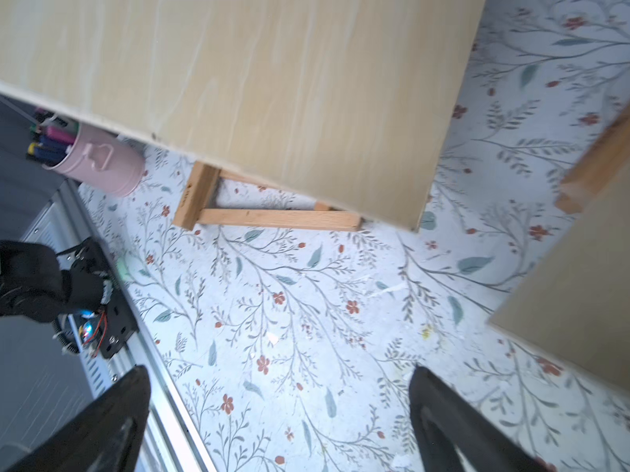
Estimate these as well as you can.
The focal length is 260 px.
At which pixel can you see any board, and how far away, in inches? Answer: 243,90, 5 in
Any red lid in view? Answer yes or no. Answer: no
